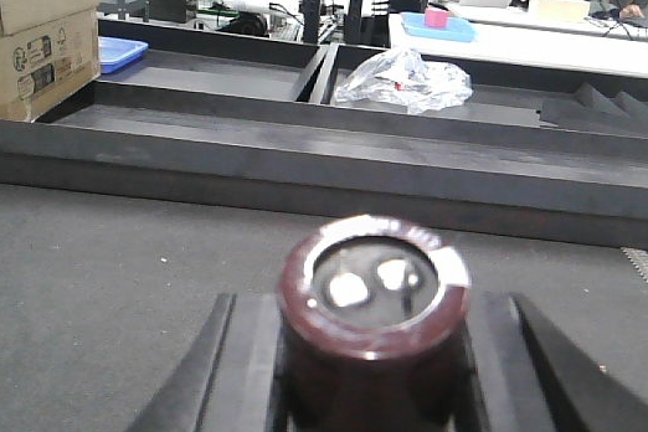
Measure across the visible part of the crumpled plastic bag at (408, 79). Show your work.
Real span ≈ 30.7 cm
Opposite edges: (349, 73), (470, 87)
Apparent span = √((470 - 349)² + (87 - 73)²) = 122 px
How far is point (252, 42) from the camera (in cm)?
170.0
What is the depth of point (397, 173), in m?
0.691
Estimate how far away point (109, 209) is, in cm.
66.9
